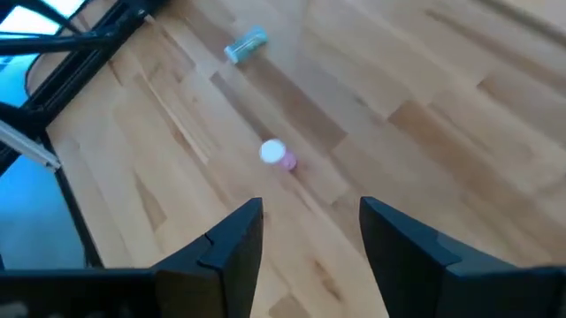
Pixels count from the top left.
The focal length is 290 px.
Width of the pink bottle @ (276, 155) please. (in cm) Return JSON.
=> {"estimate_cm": 2.5}
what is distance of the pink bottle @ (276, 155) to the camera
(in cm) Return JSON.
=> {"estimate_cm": 31.7}
